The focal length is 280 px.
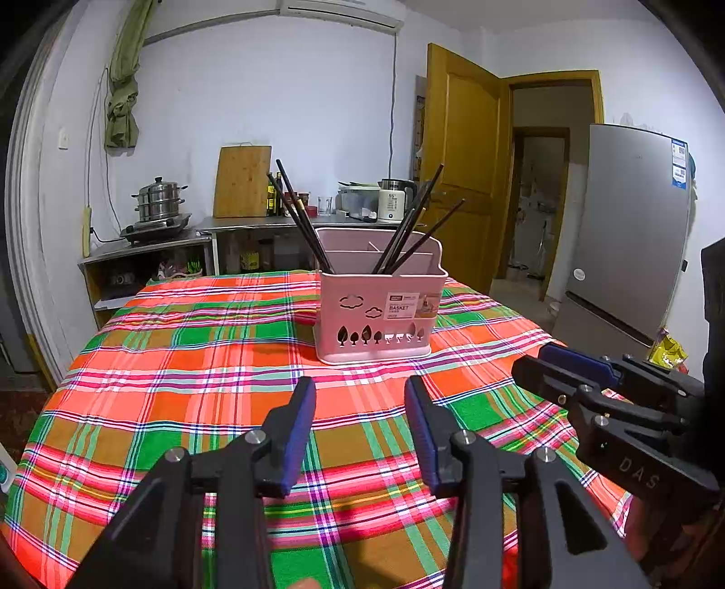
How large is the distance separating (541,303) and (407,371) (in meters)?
2.969

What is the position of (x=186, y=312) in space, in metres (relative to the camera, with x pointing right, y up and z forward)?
(-0.280, -0.002, 0.395)

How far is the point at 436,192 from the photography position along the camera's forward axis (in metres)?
1.537

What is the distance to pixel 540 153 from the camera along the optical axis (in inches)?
98.54

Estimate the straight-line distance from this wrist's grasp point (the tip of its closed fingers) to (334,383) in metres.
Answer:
0.164

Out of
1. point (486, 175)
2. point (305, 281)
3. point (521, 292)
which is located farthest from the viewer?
point (521, 292)

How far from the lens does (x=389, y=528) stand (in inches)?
5.81

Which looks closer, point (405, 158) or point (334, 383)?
point (334, 383)

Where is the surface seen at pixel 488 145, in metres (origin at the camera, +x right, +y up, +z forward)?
(0.910, 1.159, 1.537)

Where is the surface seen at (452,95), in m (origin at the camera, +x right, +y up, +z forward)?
(0.594, 1.356, 1.283)

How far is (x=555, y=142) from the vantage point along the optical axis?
217.1cm

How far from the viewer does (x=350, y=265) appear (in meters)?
0.320

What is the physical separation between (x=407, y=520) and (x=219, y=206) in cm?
168.7

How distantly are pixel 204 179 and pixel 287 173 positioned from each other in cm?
51.5

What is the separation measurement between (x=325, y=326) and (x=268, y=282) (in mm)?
309

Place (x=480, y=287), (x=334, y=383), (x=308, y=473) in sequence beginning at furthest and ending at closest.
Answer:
(x=480, y=287), (x=334, y=383), (x=308, y=473)

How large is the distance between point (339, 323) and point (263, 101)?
5.494 ft

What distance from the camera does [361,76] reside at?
1363 millimetres

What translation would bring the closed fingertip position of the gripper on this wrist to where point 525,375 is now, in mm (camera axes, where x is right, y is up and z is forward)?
(93, -1, 1)

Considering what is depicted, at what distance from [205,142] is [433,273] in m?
1.631

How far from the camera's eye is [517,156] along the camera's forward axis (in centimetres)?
264.6

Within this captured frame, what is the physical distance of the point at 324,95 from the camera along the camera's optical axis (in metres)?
1.359

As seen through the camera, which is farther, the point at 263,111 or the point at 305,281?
the point at 263,111

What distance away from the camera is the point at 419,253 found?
1.108 ft

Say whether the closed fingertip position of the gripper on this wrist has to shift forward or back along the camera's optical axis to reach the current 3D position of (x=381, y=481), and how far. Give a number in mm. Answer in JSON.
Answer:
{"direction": "forward", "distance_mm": 54}

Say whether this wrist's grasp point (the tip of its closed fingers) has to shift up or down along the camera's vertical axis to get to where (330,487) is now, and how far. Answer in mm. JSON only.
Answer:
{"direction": "down", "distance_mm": 96}
